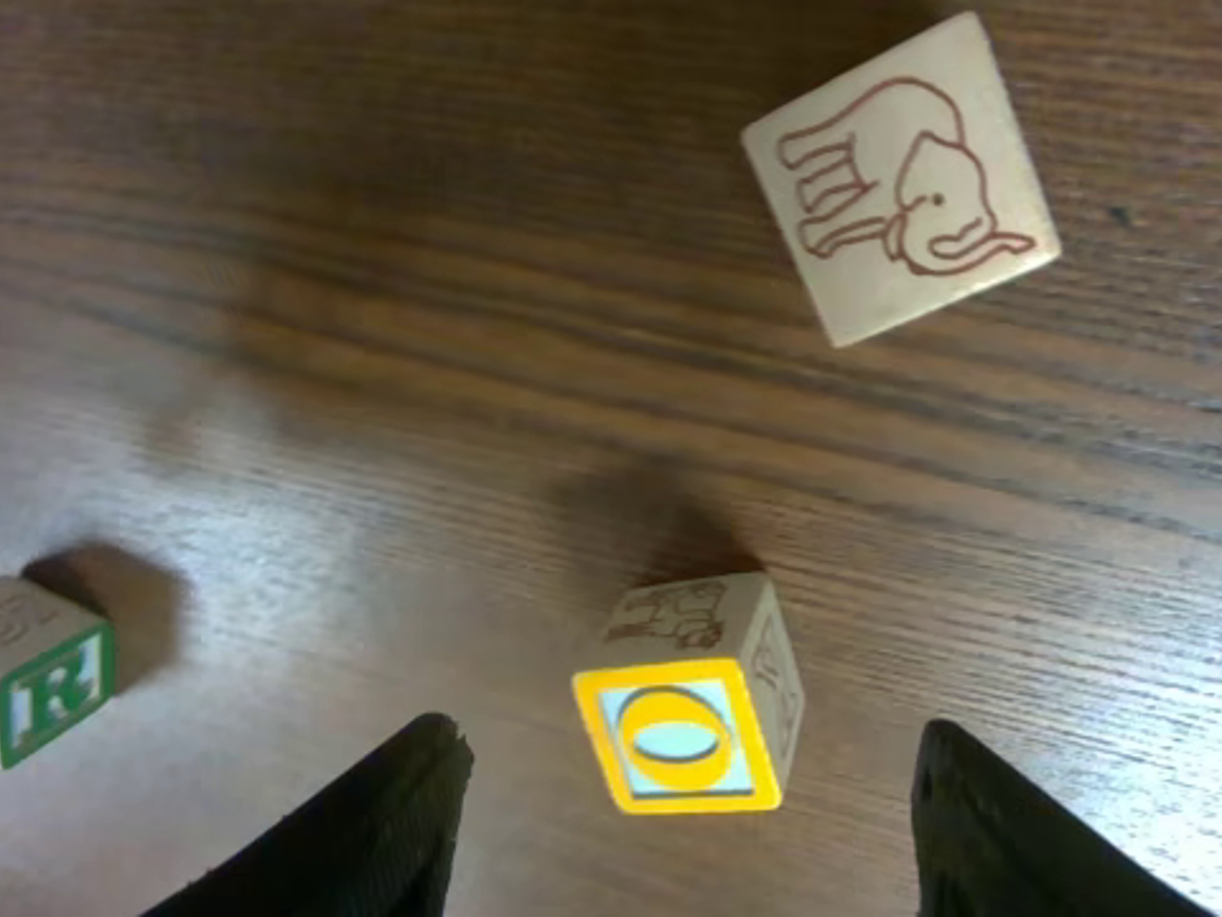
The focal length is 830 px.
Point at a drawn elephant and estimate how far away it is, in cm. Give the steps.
Location: (889, 174)
Endpoints: (806, 247), (973, 156)
Size in the image = sqrt((973 - 806)^2 + (247 - 156)^2) = 190 px
Actual size: about 2.2 cm
Distance from the camera = focal length * actual size / size in the image = 830 * 2.2 / 190 = 9.6 cm
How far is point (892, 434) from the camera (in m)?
0.141
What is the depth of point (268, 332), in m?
0.169
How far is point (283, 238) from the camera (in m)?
0.161
